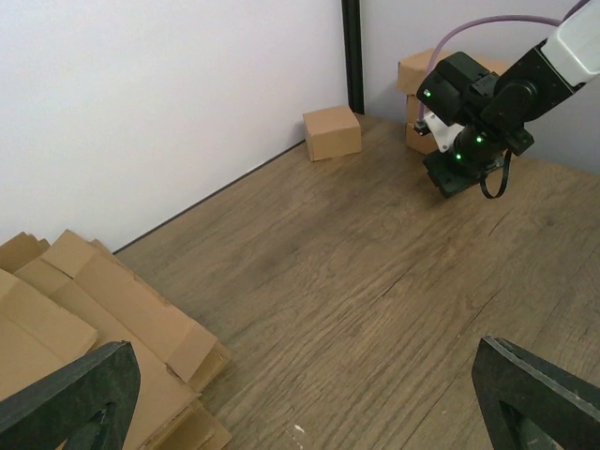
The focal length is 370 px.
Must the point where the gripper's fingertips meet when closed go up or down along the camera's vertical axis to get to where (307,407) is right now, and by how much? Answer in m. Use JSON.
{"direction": "down", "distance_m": 0.151}

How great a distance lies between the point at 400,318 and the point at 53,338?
1.427ft

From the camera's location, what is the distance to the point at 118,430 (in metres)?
0.086

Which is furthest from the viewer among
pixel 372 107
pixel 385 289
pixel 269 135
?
pixel 372 107

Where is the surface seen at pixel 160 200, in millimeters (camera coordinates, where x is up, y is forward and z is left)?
(53, 685, 267)

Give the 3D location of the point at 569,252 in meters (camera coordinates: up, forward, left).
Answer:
(-0.032, 0.481, -0.352)

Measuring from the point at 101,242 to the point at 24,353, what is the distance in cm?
22.4

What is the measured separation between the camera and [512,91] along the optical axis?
1.188 ft

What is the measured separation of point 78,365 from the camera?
7.7 cm

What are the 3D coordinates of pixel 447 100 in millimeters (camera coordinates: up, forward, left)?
(153, 437, -172)

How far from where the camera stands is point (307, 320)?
464 millimetres

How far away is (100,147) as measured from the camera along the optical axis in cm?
57.7

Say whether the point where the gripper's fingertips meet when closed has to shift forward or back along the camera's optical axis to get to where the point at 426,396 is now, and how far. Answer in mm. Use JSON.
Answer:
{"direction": "forward", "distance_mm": 275}

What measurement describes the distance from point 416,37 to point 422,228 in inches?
17.65

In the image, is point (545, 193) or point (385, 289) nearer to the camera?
point (385, 289)

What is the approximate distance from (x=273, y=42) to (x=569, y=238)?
616 mm

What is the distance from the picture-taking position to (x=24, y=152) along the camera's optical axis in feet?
1.670

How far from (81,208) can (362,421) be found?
0.528 meters

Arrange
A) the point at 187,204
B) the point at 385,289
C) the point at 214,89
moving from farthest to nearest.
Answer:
the point at 187,204 → the point at 214,89 → the point at 385,289

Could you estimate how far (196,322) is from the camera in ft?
1.479

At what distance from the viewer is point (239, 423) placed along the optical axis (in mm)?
377

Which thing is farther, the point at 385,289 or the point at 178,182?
the point at 178,182

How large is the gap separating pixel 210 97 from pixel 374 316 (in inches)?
19.29

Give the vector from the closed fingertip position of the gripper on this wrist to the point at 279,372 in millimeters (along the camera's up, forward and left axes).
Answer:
(-129, 319, 28)

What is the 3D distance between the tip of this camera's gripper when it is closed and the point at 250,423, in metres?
0.330

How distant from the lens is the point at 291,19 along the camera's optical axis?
735 mm

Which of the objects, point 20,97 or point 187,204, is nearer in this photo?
point 20,97
